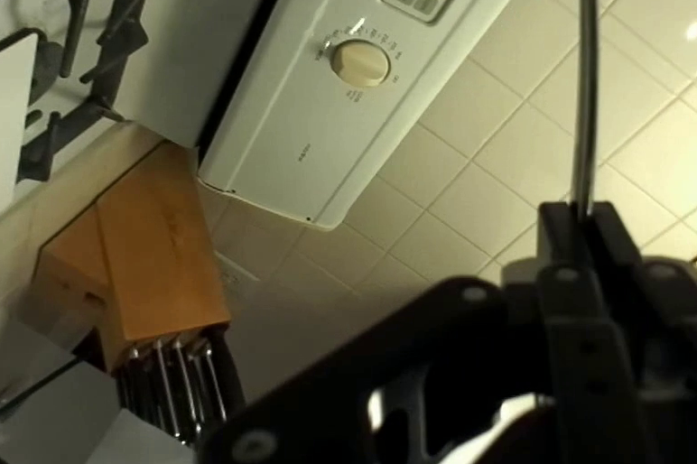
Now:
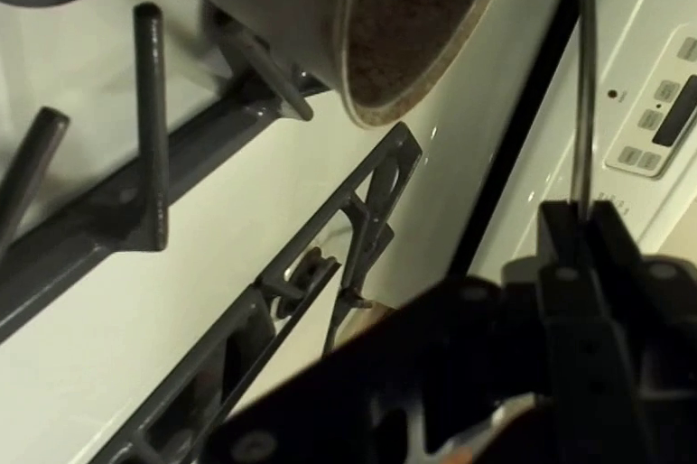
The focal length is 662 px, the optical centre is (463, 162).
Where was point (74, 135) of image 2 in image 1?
out of view
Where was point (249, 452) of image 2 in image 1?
on the gripper
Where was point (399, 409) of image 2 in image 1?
on the gripper
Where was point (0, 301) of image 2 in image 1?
out of view
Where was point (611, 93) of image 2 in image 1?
out of view
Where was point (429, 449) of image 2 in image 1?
on the gripper
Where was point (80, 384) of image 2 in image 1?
out of view
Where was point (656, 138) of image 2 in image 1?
out of view
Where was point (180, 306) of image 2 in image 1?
out of view
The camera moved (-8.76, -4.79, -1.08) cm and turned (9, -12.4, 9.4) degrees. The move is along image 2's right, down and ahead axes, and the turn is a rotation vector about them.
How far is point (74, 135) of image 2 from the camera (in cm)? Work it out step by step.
Same point in image 1: out of view, so can't triangulate
Estimated depth ~ 22.0 cm
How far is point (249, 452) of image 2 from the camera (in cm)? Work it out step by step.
Same point in image 1: it moves with the camera, so can't triangulate
Estimated depth ~ 8.3 cm
